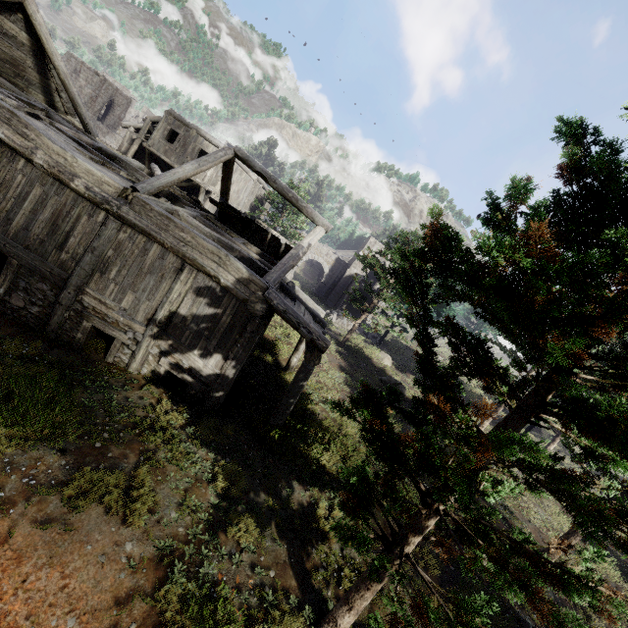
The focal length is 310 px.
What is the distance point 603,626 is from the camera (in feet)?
32.2

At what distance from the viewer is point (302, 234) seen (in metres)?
39.6

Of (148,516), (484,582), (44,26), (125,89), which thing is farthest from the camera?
(125,89)

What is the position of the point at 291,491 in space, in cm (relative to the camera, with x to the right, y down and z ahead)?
(-56, 449, 796)

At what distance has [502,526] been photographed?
476 inches

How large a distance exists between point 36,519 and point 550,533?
17.7m

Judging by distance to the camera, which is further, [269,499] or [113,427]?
[269,499]

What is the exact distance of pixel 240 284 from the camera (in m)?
8.86

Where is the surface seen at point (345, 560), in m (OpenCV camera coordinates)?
(0.73, 5.67, 7.21)

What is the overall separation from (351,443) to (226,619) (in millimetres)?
7023

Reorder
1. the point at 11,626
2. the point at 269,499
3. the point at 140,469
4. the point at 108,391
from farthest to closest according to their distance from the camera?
1. the point at 108,391
2. the point at 269,499
3. the point at 140,469
4. the point at 11,626

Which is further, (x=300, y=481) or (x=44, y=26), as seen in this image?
(x=44, y=26)

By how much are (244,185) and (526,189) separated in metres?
24.6

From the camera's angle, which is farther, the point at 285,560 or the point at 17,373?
the point at 17,373

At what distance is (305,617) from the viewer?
18.9ft

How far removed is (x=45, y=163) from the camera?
8.23m

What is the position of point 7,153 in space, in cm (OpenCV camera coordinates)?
(-807, -422, 827)

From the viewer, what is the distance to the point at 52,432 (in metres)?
5.94

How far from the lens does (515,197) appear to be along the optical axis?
3.43 m

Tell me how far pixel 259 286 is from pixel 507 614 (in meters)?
10.8

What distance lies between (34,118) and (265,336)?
11856 millimetres

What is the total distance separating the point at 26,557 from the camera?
4.40 metres

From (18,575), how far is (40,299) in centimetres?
704
